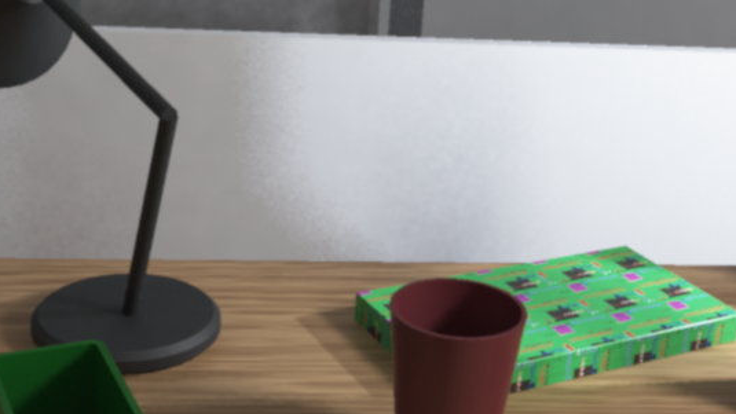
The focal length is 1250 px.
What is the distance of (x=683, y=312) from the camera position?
0.942 meters

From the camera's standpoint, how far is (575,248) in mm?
1420

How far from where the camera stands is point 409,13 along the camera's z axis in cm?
295.8

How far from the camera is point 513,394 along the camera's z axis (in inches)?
33.88

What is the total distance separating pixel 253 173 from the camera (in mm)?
1343

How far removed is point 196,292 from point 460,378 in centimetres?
29.4

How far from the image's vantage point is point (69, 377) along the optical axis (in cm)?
74.8

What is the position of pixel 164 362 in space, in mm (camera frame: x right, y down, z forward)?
(-138, 105, 854)

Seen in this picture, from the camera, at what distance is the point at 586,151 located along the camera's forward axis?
137.7 centimetres

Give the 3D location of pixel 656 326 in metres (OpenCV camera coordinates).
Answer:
(0.212, 0.088, 0.918)

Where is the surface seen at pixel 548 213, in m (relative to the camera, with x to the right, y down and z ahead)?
(0.202, 0.008, 1.400)

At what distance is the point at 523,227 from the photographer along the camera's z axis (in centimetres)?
140.3

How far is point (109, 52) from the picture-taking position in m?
0.846

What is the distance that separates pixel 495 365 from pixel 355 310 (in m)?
0.250
